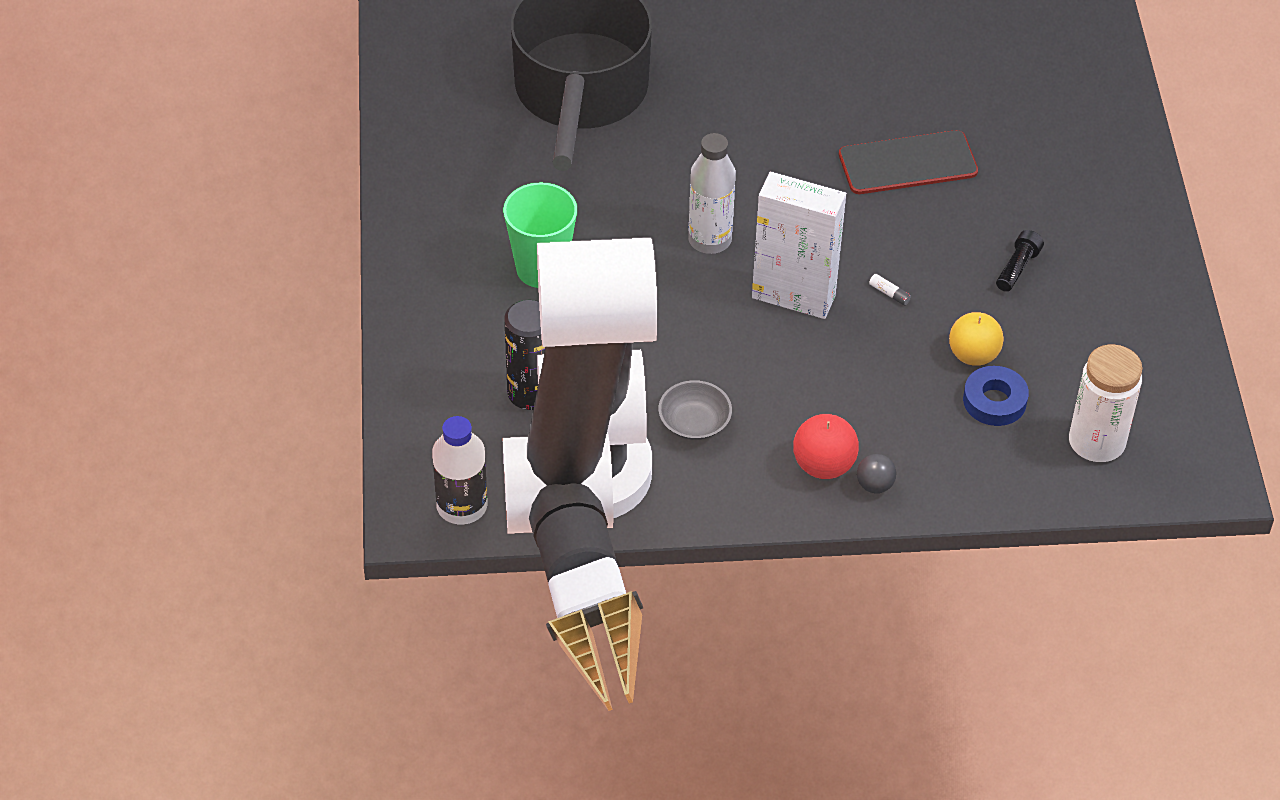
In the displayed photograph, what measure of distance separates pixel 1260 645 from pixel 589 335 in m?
1.602

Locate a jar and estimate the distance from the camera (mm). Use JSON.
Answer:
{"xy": [1106, 403], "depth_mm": 2898}

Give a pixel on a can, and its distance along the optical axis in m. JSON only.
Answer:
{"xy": [523, 352], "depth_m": 2.937}

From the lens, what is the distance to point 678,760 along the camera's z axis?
369.4 cm

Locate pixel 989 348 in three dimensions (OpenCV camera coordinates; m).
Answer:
(0.390, -0.057, 3.030)

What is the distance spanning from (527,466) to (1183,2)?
2.278 m

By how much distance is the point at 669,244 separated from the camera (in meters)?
3.176

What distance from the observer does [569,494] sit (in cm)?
274.1

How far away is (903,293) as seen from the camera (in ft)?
10.218

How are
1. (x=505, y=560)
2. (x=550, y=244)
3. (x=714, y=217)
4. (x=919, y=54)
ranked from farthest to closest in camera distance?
(x=919, y=54) > (x=714, y=217) > (x=505, y=560) > (x=550, y=244)

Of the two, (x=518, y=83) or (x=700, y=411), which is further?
(x=518, y=83)

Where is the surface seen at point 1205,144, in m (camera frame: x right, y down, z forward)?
(0.923, -0.417, 4.432)

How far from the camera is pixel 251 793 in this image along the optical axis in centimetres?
365.3

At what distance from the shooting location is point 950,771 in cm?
368.9

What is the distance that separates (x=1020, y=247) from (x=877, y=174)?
8.02 inches

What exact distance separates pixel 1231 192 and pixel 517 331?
182.7cm

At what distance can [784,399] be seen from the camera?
3.033m

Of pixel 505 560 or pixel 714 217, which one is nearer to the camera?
pixel 505 560

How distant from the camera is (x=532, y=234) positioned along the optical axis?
304.6 centimetres
